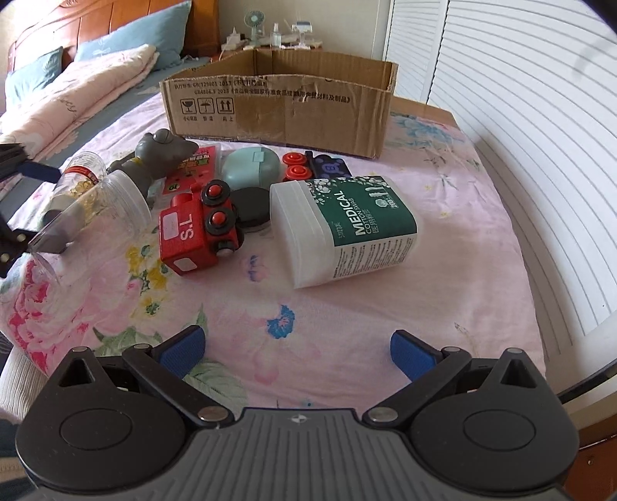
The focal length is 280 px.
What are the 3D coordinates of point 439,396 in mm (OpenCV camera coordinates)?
(38, 36, 65)

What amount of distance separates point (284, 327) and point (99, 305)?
12.7 cm

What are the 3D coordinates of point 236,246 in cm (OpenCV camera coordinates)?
(-3.8, -1.1, 17.5)

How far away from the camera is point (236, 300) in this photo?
0.168 metres

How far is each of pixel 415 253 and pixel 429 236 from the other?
0.95 inches

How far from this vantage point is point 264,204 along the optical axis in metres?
0.206

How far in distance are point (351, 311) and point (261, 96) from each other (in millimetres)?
217

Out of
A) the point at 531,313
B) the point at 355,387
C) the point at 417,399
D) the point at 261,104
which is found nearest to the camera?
the point at 417,399

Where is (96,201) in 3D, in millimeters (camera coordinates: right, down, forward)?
(-148, -46, 170)

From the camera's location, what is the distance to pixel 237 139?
0.290 m

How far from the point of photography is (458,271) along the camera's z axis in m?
0.181

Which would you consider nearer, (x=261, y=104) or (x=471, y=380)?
(x=471, y=380)

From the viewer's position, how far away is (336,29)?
1.115m

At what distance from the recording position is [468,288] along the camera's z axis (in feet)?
0.564

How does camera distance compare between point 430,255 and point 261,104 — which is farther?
point 261,104

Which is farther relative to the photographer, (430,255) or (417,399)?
(430,255)

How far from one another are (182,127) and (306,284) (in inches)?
10.16

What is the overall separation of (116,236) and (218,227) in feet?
0.363

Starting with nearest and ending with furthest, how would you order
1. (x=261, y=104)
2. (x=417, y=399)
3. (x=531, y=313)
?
(x=417, y=399), (x=531, y=313), (x=261, y=104)

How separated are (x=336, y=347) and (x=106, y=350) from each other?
137mm

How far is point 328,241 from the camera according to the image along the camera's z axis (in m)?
0.145

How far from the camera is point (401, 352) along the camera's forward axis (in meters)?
0.124

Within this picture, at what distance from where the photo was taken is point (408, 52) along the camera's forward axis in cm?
84.3
